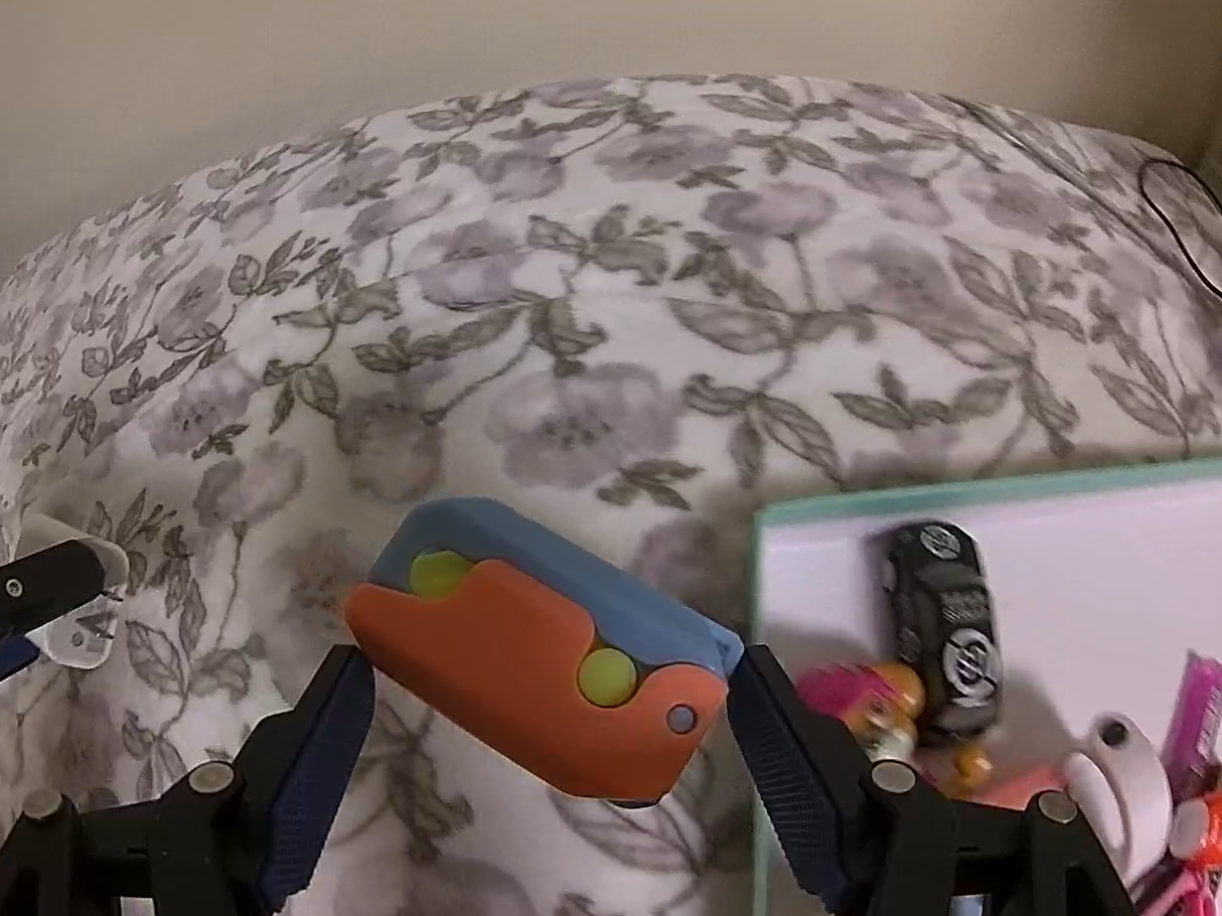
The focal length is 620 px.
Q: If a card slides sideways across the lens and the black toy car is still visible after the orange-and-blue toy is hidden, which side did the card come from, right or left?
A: left
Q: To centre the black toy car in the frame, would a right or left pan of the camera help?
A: right
